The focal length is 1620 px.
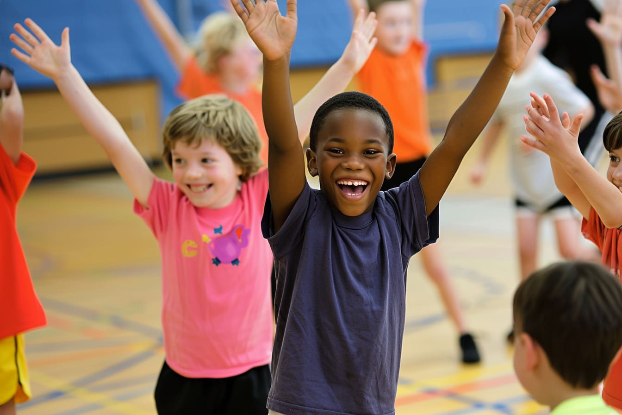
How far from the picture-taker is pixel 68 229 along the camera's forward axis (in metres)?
16.7

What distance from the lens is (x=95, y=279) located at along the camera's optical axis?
12.3 m

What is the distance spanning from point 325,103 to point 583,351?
136cm

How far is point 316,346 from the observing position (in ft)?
12.4

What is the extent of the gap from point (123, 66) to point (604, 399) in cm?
2031

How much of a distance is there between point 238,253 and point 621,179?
4.38 ft

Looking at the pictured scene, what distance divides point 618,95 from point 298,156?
221cm

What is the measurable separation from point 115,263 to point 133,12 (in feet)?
36.1

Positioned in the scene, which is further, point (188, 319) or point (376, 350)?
point (188, 319)

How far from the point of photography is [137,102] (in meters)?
24.5

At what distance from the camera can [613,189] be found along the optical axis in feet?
13.0

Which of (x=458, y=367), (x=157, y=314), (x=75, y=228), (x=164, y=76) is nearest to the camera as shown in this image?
(x=458, y=367)

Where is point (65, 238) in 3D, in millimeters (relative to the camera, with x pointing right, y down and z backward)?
(-2392, 305, -15789)

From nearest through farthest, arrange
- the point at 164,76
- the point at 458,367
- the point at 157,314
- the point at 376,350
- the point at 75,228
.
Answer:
1. the point at 376,350
2. the point at 458,367
3. the point at 157,314
4. the point at 75,228
5. the point at 164,76

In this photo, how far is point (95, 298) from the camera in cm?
1123

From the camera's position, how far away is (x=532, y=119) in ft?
13.0

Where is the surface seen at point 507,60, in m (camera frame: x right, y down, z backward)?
(0.47, -0.35, -3.88)

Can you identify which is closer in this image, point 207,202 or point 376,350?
point 376,350

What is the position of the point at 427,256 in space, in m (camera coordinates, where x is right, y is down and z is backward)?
(0.60, 0.25, -8.39)

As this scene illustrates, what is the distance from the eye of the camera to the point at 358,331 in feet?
12.4

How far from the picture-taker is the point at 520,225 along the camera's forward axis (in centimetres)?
861

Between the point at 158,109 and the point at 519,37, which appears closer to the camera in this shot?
the point at 519,37

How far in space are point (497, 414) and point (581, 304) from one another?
4018 mm
